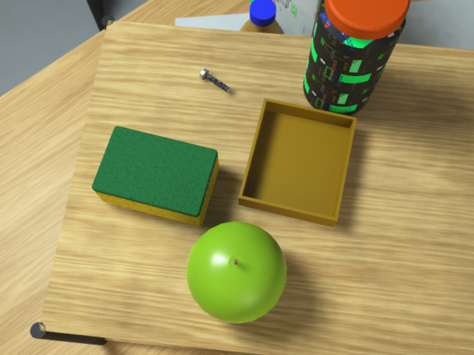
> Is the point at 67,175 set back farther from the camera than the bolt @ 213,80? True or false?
True.
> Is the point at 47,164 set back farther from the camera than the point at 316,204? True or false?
True.
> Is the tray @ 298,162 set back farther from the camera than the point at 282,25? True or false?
False.
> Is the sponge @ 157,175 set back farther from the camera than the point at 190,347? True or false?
False.
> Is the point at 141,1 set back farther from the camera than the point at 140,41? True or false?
True.
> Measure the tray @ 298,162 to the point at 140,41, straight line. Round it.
About 21 centimeters.
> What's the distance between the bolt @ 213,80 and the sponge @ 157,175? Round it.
About 12 centimeters.
